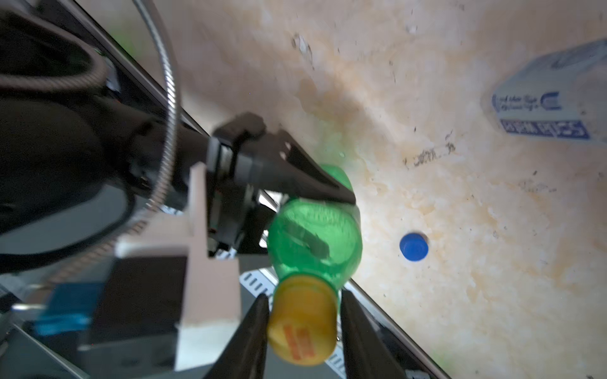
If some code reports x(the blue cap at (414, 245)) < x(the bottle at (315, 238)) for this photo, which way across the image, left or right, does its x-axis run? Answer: left
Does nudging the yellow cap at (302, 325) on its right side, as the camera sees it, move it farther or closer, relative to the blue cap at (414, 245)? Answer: farther
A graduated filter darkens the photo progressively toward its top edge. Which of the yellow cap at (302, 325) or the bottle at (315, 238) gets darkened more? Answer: the bottle
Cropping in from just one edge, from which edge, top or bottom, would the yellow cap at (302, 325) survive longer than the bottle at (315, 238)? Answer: top
